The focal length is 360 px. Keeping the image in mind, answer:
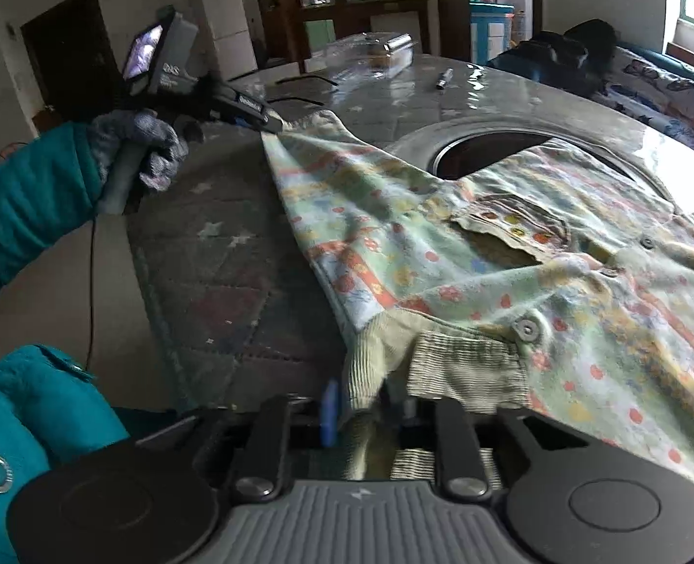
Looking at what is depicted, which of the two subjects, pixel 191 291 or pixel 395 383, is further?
pixel 191 291

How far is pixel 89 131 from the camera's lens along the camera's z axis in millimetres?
236

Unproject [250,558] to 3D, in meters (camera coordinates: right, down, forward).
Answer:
(-0.014, 0.038, 0.038)

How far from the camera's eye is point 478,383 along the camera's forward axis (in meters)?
0.16

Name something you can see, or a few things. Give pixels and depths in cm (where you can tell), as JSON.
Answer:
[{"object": "glass-topped table", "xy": [224, 258]}, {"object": "ribbed hem", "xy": [375, 360], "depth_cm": 15.6}, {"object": "pen", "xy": [445, 78], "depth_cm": 52.5}]

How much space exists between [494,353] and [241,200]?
265 mm

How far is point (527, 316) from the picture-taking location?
0.573 feet

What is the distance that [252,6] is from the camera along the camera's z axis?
3.66 m

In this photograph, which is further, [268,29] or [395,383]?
[268,29]

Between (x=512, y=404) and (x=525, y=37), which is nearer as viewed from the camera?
(x=512, y=404)

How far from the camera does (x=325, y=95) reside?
21.16 inches

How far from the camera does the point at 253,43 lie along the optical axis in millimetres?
3905

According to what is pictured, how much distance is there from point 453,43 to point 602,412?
2956mm

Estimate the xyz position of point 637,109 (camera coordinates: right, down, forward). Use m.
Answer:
(1.293, -0.797, 1.095)

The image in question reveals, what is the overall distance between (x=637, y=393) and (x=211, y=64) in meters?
4.85

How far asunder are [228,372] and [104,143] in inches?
9.09

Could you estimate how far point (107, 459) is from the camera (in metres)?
0.06

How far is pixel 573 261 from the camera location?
208 mm
